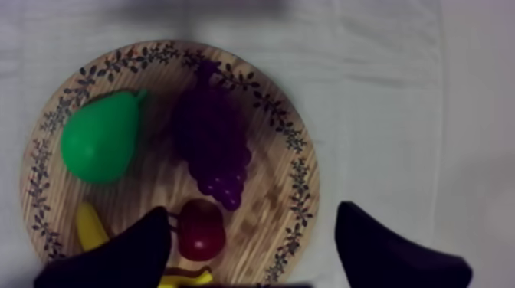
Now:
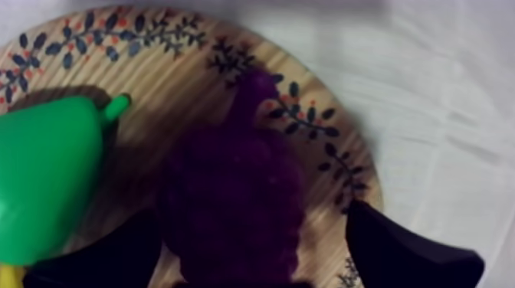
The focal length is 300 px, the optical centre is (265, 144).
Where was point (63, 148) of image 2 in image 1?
[122, 113]
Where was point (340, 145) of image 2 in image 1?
[262, 91]
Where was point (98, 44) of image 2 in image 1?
[125, 65]
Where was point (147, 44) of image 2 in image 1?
[150, 61]
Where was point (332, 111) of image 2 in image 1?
[253, 73]
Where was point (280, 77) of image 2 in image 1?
[220, 62]
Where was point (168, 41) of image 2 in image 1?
[161, 57]
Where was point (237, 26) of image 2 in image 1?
[193, 42]
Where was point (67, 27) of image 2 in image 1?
[106, 60]
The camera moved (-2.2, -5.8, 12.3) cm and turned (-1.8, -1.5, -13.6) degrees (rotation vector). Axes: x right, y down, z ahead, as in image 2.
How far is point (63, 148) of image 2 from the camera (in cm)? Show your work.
Match in image 1: (122, 113)
Lens distortion: too large to triangulate
Depth ~ 9.2 cm
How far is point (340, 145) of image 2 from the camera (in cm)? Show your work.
Match in image 1: (262, 91)
Lens distortion: small
Without the rotation = (262, 91) rotated by (1.8, 1.5, 13.6) degrees = (284, 83)
Shift in y = 83 - 145 = -62 px
Pixels from centre = 83 - 144 = -61 px
Depth = (focal length * move down - pixels from centre * move ahead) / shift = (300 * (-5.8) - (-61) * 12.3) / (-62) = (-1740 - (-750.3)) / (-62) = -989.7 / (-62) = 16.0 cm
